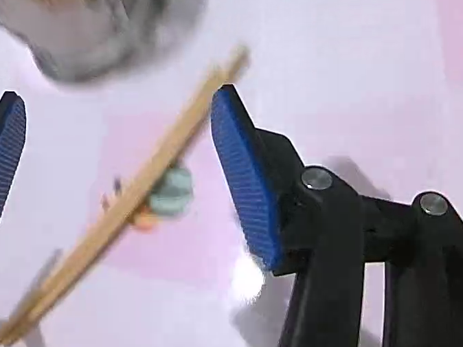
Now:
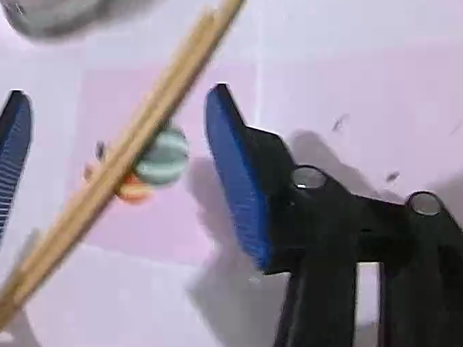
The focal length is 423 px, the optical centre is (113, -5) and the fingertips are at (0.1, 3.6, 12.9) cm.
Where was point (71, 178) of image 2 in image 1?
[90, 208]
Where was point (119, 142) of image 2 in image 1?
[133, 178]
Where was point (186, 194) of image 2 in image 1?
[193, 225]
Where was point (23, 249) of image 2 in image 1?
[43, 269]
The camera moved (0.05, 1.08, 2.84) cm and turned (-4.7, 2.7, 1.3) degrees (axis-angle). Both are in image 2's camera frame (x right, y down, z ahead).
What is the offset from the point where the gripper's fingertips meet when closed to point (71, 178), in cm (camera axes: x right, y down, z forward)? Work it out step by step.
Match in image 1: (90, 208)
Lens distortion: too large to triangulate
Depth ~ 20.4 cm
Right of the camera ~ -2.2 cm
Down from the camera ~ 9.5 cm
From the fingertips = (right, down, depth) - fingertips = (-2.2, 9.5, 20.4) - (0.1, 3.6, 12.9) = (-2.3, 5.9, 7.5) cm
Would the fingertips close on that exact spot? no
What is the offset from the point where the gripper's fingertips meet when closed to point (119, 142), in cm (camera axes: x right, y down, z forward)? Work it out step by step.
Match in image 1: (133, 178)
Lens distortion: too large to triangulate
Depth ~ 19.7 cm
Right of the camera ~ 0.3 cm
Down from the camera ~ 7.2 cm
From the fingertips = (right, down, depth) - fingertips = (0.3, 7.2, 19.7) - (0.1, 3.6, 12.9) = (0.2, 3.6, 6.8) cm
Would the fingertips close on that exact spot? no
